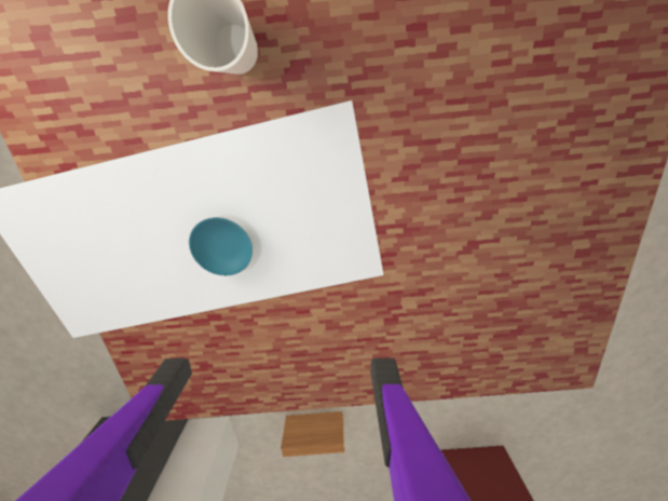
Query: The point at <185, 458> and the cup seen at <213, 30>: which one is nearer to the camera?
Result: The cup seen at <213, 30> is the nearer one.
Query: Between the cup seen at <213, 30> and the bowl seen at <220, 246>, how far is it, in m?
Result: I get 0.301 m.
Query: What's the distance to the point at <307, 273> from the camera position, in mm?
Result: Around 509 mm.
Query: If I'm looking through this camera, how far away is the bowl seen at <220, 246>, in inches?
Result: 19.1 in.
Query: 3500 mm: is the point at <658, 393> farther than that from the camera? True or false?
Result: false
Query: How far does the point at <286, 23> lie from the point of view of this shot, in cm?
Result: 37.2 cm or so.
